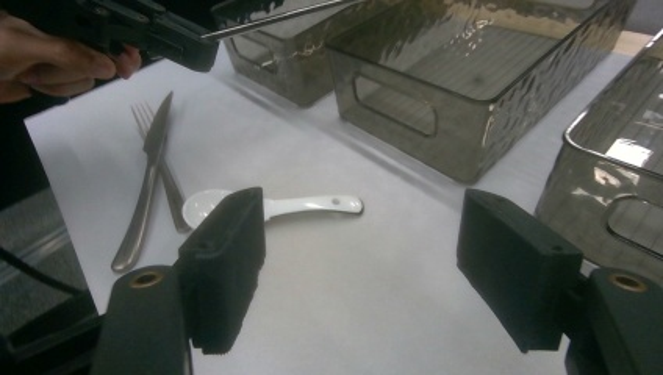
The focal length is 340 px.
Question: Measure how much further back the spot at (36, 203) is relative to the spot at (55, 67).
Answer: 106.2 cm behind.

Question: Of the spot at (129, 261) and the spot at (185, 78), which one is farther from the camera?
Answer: The spot at (185, 78), it's more distant.

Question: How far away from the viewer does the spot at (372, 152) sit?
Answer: Somewhere near 29.9 cm.

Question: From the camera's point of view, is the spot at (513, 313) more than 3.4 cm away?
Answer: Yes.

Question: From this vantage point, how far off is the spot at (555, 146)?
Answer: 27.1 cm, roughly.

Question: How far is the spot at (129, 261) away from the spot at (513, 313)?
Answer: Close to 26.5 cm.

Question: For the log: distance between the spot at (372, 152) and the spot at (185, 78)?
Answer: Straight line: 29.2 cm.

